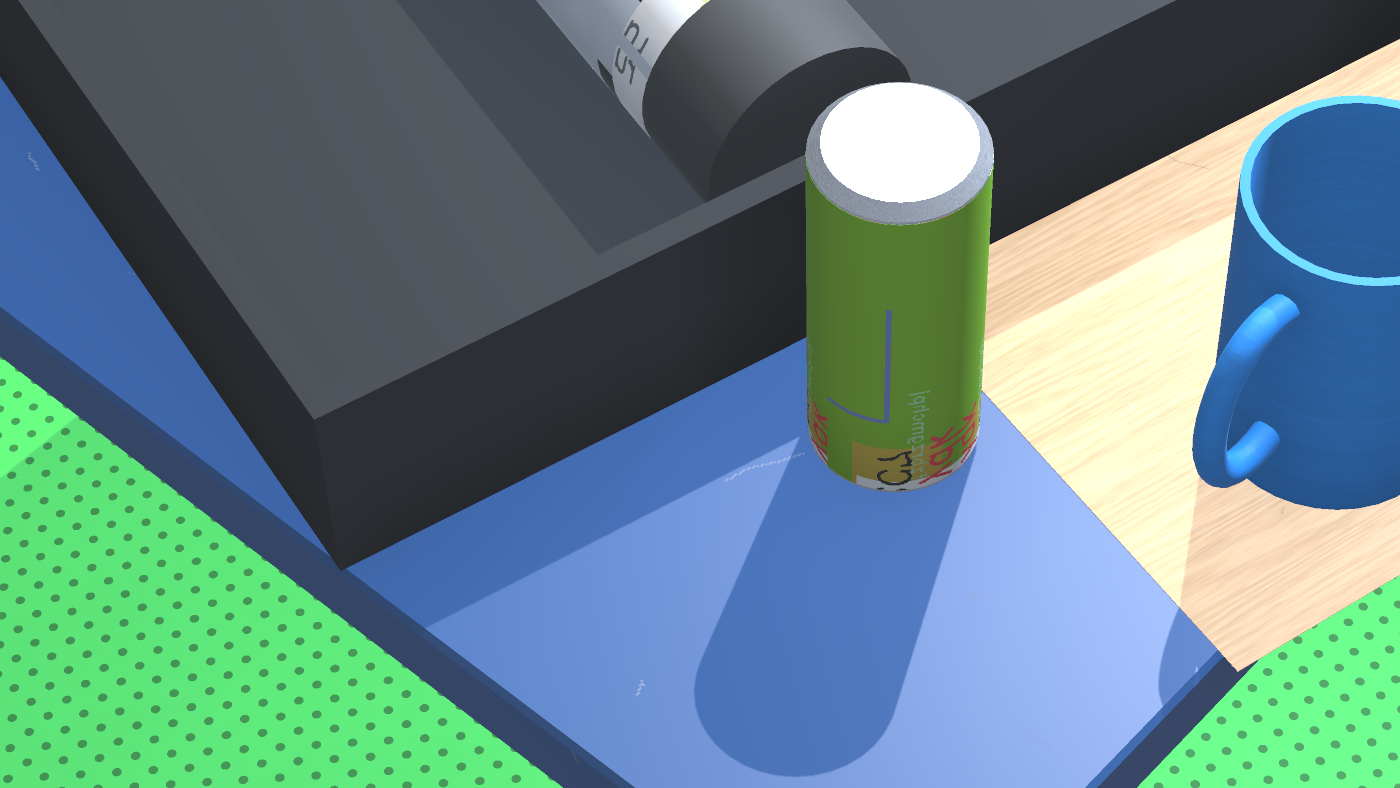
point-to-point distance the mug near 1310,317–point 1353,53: 0.201 m
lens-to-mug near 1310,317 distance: 1.078 m
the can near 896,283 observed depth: 1.069 m
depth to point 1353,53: 1.253 m
